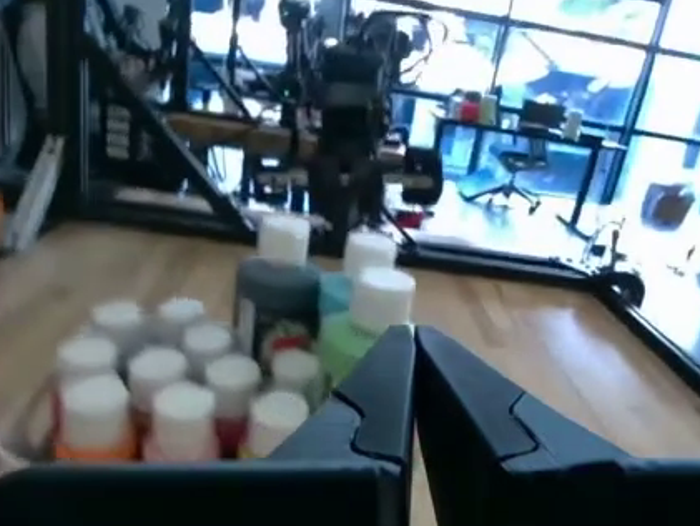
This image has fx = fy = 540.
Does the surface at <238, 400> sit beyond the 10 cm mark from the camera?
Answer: Yes.
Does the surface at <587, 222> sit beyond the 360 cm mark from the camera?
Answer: Yes.
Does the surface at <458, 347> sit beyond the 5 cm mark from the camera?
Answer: Yes.
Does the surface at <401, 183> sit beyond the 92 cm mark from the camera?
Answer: No.
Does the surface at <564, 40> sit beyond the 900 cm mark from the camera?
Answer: No.
